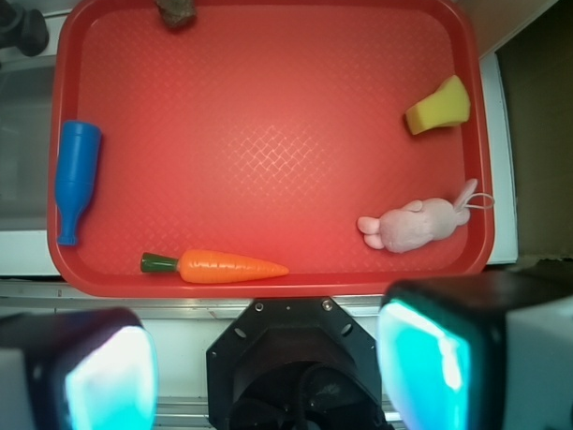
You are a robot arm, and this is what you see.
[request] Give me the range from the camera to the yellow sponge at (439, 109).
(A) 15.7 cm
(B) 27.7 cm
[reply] B
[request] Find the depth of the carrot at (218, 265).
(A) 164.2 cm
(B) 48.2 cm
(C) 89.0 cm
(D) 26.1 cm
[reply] D
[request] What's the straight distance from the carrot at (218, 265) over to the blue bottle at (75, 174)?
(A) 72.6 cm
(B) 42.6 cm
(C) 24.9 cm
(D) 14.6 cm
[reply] D
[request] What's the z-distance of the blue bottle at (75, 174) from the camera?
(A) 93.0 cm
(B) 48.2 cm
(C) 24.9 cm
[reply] C
